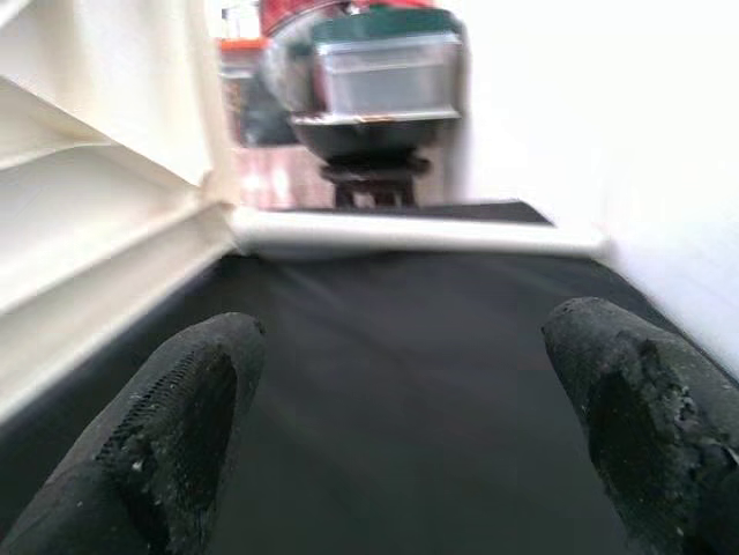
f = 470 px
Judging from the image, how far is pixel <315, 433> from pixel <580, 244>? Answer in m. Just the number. 0.389
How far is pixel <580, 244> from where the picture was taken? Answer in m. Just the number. 0.542
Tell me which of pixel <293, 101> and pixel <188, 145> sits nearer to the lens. pixel <188, 145>
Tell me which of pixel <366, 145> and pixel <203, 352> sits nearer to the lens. pixel <203, 352>
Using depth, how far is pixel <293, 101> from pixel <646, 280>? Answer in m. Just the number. 0.827
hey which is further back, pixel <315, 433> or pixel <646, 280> pixel <646, 280>
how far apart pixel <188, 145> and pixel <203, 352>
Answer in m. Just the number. 0.438
